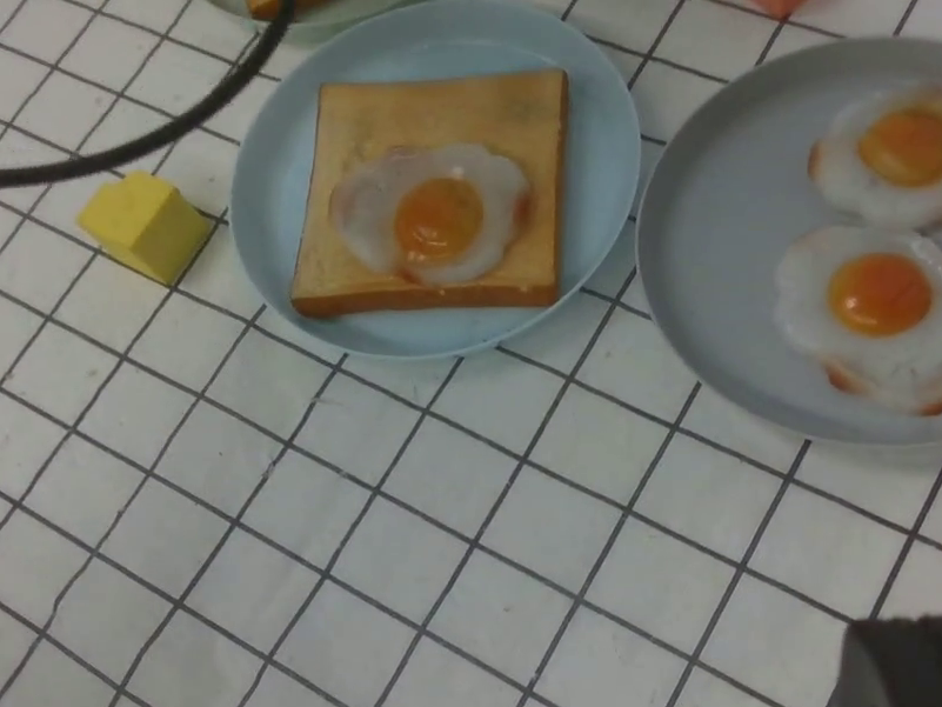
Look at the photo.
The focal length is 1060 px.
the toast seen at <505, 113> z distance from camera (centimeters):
48
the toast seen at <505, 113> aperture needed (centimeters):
11
